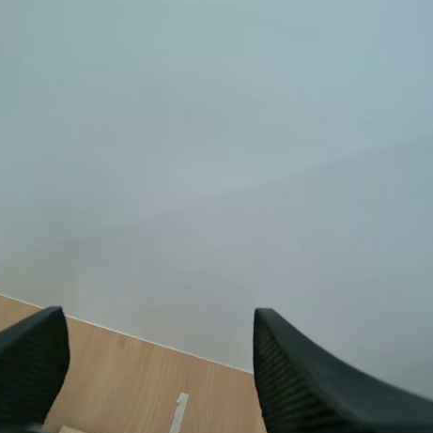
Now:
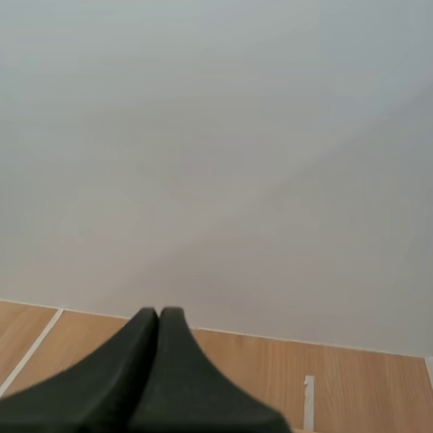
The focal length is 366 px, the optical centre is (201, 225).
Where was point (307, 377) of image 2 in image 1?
[182, 394]
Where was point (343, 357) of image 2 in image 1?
[222, 377]
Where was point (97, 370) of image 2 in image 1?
on the gripper
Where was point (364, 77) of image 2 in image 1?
[303, 126]
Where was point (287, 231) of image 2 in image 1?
[188, 257]
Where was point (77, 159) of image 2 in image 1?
out of view
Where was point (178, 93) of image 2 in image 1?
[81, 77]
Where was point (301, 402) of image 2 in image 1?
[168, 422]
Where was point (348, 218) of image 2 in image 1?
[254, 260]
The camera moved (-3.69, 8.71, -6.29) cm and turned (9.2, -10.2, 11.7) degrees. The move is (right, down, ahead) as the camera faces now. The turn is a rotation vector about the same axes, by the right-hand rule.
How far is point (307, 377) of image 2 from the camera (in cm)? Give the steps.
Same point in image 1: (182, 394)
Lens distortion: small
Corrected for the turn = (182, 394) rotated by (-9.2, 10.2, -11.7) degrees = (294, 468)
Disparity in y = 468 − 377 = 91 px
Pixels from centre = 468 − 225 = 243 px
Depth = (focal length × move down − pixels from centre × move ahead) / disparity = (366 × 8.71 − 243 × (-6.29)) / 91 = (3187.86 − (-1528.47)) / 91 = 4716.33 / 91 = 51.8 cm
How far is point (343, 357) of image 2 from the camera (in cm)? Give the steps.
Same point in image 1: (222, 377)
Lens distortion: small
Corrected for the turn = (222, 377) rotated by (-9.2, 10.2, -11.7) degrees = (334, 443)
Disparity in y = 443 − 357 = 86 px
Pixels from centre = 443 − 225 = 218 px
Depth = (focal length × move down − pixels from centre × move ahead) / disparity = (366 × 8.71 − 218 × (-6.29)) / 86 = (3187.86 − (-1371.22)) / 86 = 4559.08 / 86 = 53.0 cm
